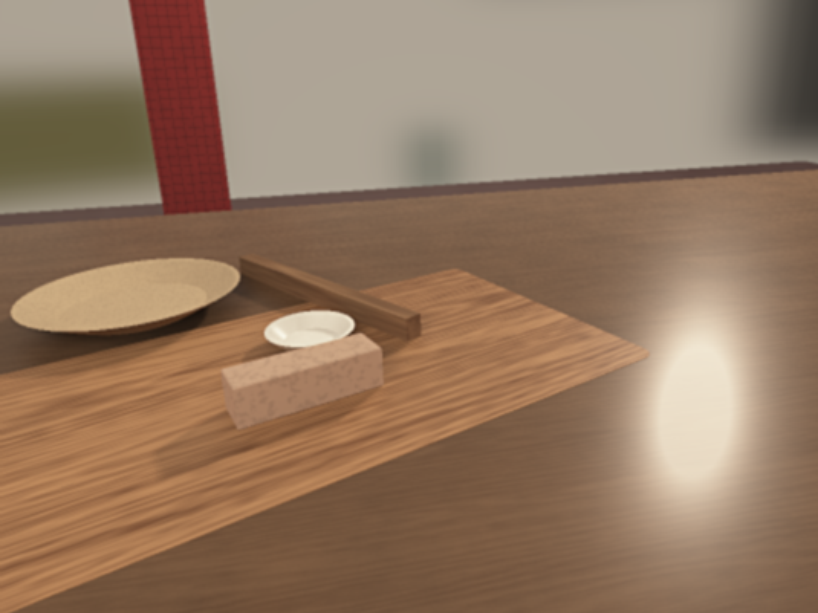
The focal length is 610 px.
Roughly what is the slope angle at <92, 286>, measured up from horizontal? 27°.
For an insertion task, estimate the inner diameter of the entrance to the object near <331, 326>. 0.055 m.
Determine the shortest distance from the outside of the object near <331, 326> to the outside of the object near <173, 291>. 0.055 m.
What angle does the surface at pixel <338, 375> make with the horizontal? 90°.
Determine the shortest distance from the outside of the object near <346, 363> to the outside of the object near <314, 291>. 0.045 m.
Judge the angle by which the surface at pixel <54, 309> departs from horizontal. 26°.
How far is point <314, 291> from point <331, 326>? 0.059 m.
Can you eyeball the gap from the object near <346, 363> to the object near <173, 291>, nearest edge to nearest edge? 0.111 m.
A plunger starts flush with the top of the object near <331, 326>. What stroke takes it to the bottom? 0.009 m.
